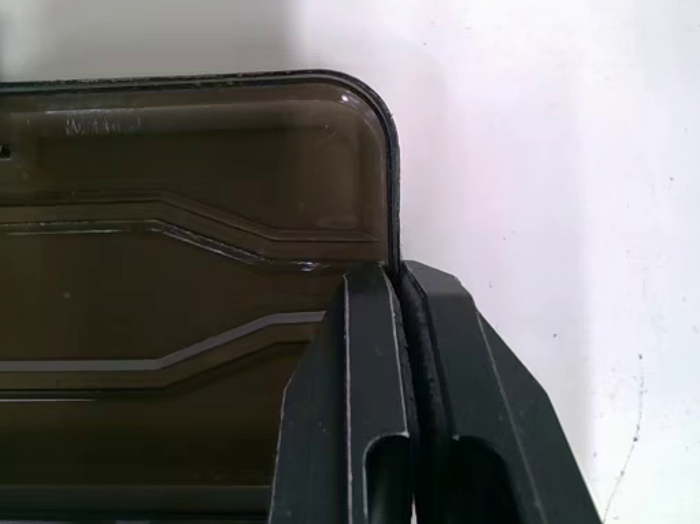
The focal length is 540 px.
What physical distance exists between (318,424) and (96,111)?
2.96 inches

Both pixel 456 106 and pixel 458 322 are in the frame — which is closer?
pixel 458 322

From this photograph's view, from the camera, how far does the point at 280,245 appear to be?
101 mm

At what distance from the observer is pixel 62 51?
11.1cm

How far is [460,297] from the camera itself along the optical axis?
7.8cm

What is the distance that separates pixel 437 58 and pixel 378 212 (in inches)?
1.53

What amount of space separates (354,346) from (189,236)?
0.047m

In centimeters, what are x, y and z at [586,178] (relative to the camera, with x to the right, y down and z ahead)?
(5.0, -1.8, 11.6)

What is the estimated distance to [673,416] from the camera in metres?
0.117

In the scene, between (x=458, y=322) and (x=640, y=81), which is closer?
(x=458, y=322)

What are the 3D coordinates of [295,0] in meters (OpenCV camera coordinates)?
(-0.012, -0.056, 0.113)

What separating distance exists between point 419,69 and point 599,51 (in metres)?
0.038

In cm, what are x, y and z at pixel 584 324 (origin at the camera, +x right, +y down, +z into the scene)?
(4.9, 1.3, 11.6)

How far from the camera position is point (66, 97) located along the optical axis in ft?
0.323

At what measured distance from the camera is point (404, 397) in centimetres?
6.4

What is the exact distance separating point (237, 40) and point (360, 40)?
0.086 feet

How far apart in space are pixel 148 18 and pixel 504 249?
0.091 meters

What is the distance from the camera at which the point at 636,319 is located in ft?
0.382

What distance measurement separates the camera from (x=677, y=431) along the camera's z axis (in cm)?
11.7

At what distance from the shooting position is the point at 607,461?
0.381 ft

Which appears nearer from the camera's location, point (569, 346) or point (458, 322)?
point (458, 322)
